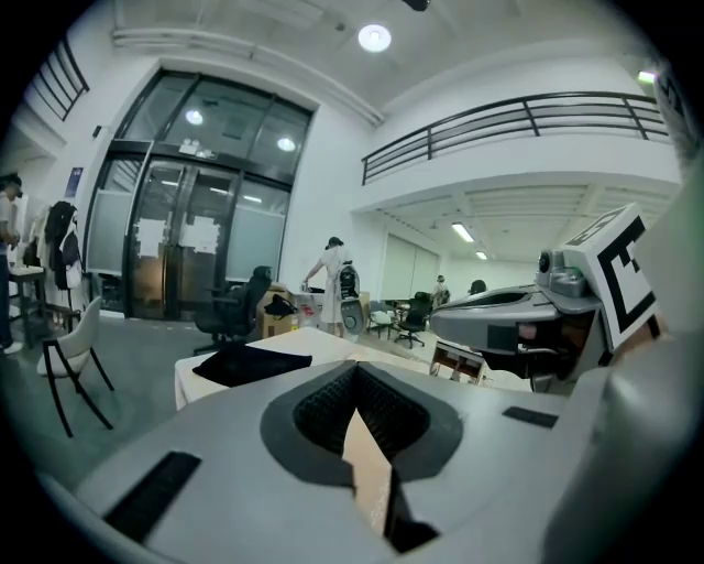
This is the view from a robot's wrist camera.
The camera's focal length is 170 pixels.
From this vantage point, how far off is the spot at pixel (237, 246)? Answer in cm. 234.4
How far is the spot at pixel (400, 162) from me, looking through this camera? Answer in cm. 255.2
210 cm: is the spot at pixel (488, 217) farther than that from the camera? Yes.
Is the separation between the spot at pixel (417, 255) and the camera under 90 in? No.
